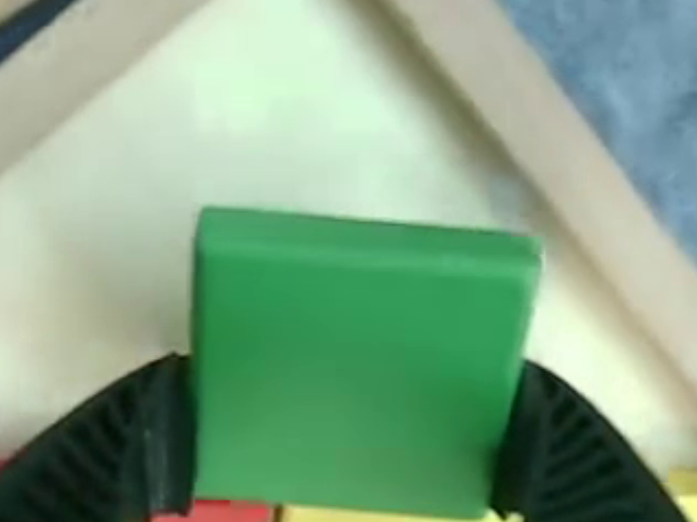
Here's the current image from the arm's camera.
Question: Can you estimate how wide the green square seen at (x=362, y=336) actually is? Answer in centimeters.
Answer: 4 cm

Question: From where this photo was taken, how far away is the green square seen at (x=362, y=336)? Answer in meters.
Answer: 0.11 m

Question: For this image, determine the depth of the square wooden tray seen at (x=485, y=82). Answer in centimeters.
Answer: 12 cm

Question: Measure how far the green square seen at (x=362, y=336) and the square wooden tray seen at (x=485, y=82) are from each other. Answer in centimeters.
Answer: 4 cm

